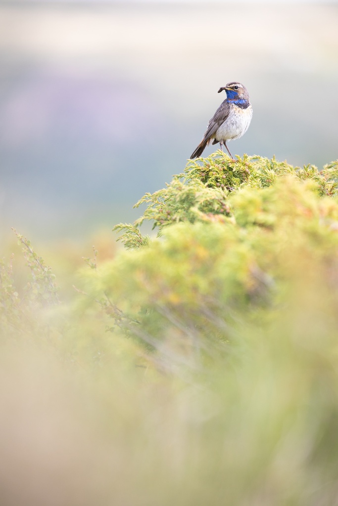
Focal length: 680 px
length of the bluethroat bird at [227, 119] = 0.13m
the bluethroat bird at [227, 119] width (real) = 0.05m
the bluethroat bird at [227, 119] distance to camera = 1.03m
